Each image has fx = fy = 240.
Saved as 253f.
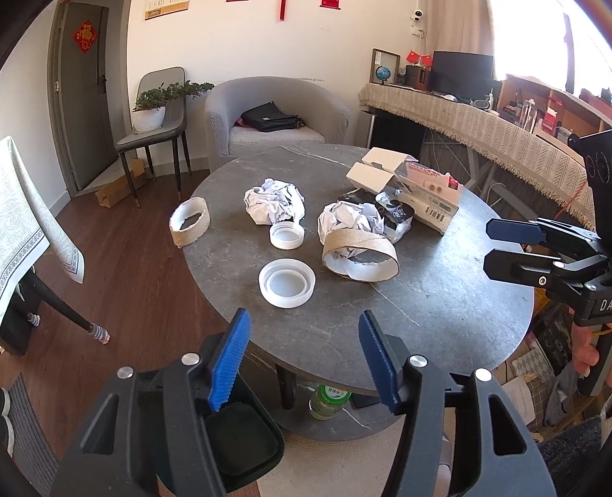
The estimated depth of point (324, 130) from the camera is 1.105 meters.
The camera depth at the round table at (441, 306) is 0.169 meters.
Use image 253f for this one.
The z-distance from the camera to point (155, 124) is 1.027 meters.
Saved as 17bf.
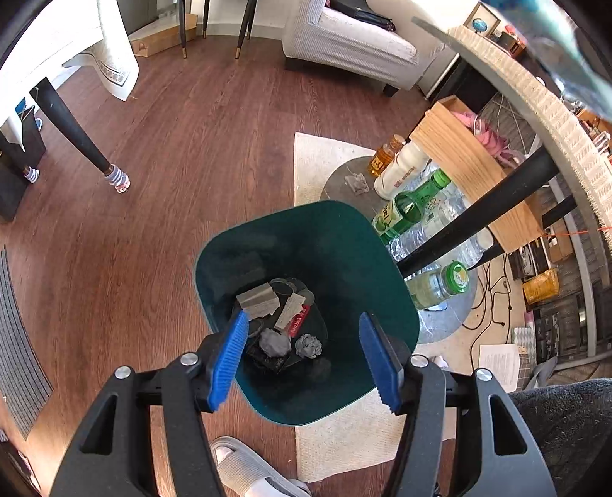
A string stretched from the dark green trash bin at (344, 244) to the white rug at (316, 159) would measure 0.446 meters.
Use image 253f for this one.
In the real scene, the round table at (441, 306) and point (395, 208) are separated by 0.106 meters, point to point.
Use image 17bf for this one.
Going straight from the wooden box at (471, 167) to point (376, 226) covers 0.219 meters.
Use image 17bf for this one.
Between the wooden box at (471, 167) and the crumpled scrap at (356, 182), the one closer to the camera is the wooden box.
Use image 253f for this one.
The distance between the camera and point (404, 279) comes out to 0.191 meters.
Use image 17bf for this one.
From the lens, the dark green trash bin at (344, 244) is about 0.348 meters away.
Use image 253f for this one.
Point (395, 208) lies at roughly 0.224 meters from the camera.
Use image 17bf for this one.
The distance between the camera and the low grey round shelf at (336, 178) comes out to 0.513 meters.
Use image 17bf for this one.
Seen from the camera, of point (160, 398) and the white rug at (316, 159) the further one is the white rug at (316, 159).
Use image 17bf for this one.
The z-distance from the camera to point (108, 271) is 0.419 meters.
